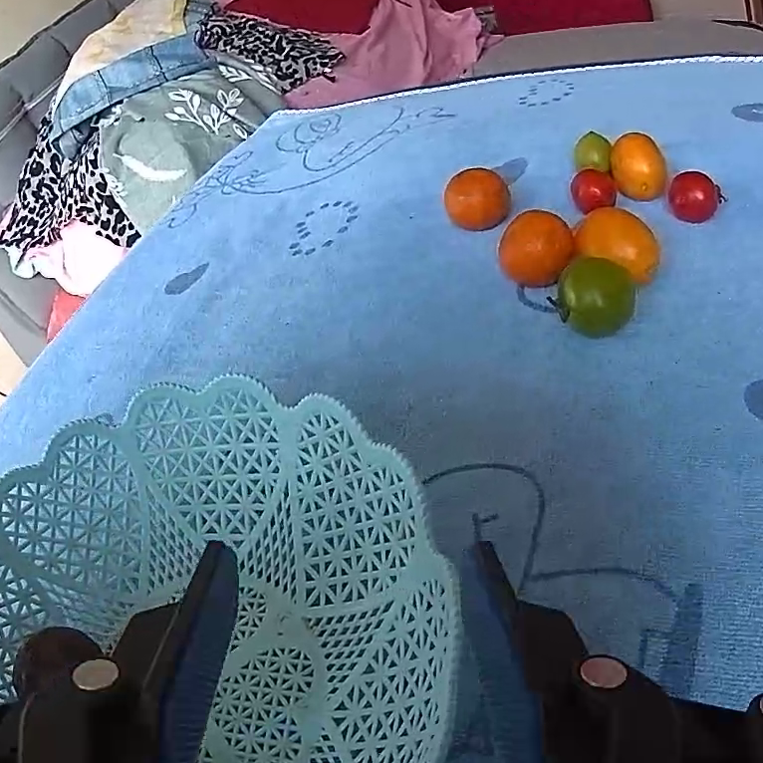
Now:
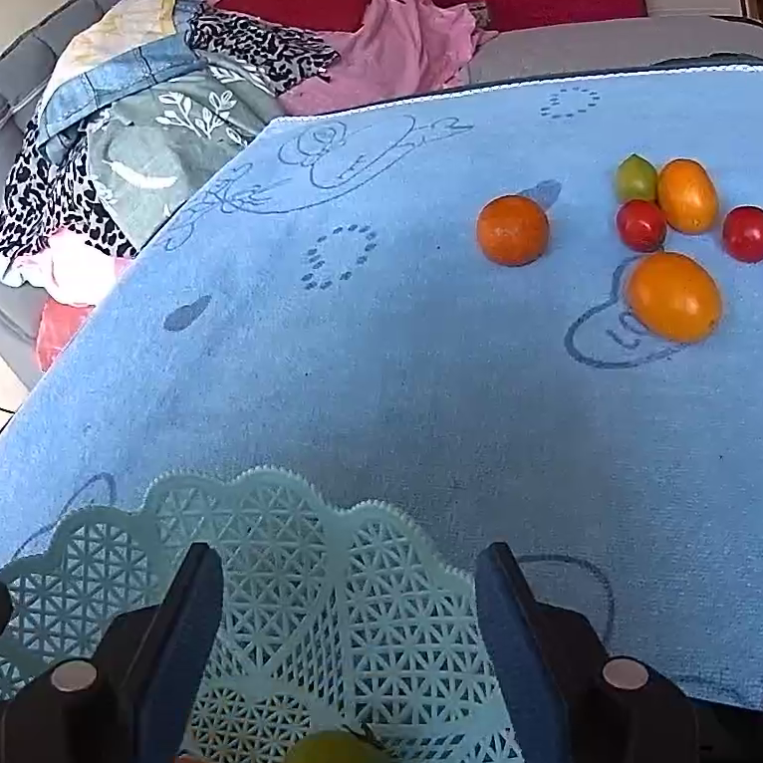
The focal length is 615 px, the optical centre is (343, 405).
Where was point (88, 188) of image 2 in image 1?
[99, 181]
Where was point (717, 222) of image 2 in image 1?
[664, 187]
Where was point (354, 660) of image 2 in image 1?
[304, 549]
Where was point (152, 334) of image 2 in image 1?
[154, 297]
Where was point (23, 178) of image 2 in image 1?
[36, 172]
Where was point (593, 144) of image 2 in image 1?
[562, 127]
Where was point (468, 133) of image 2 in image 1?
[450, 121]
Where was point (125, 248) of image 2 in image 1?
[133, 238]
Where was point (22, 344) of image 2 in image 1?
[32, 334]
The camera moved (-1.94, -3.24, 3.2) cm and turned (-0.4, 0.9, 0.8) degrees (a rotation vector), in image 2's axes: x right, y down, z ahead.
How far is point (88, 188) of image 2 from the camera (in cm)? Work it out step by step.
Match in image 1: (99, 181)
Lens distortion: too large to triangulate
Depth by eye: about 105.8 cm
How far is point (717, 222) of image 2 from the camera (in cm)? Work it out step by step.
Match in image 1: (664, 187)
Lens distortion: too large to triangulate
Depth by eye: about 27.8 cm
